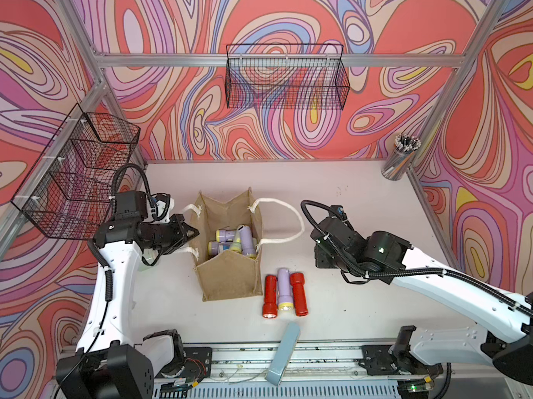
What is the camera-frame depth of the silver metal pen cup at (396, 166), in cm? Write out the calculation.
Edge pixels: (388, 179), (404, 152)
Physical span ≈ 12.8 cm
Span in the image = √((404 − 388)² + (179 − 152)²) = 31 px
Focal length ≈ 280 px
Distance = focal length × physical span ÷ span in the image = 280 × 12.8 ÷ 31 = 115.6 cm
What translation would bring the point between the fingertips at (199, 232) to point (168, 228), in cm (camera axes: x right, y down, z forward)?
-5.1, -2.6, -9.8
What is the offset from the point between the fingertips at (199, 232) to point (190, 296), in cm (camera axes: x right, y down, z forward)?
-4.9, 21.0, 10.0
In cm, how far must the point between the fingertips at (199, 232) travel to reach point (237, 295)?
23.8
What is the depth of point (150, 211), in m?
0.693
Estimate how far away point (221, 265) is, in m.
0.706
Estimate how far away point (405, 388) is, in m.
0.729
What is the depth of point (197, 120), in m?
1.110
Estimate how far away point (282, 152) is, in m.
1.245
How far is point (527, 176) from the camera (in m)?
0.709
